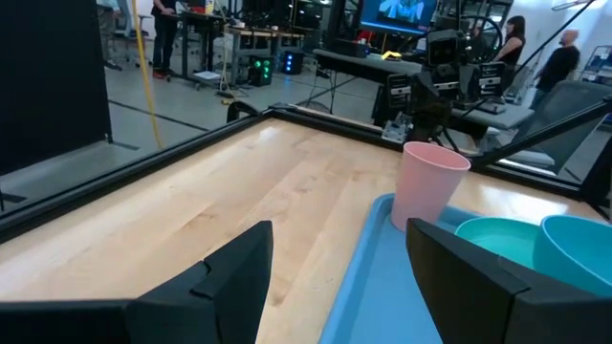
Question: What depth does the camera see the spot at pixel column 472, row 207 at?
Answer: Approx. 53 cm.

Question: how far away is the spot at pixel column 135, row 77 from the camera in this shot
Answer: Approx. 383 cm.

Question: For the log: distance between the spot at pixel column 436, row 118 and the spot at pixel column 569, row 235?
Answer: Approx. 41 cm.

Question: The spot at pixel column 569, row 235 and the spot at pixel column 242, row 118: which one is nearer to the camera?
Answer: The spot at pixel column 569, row 235.

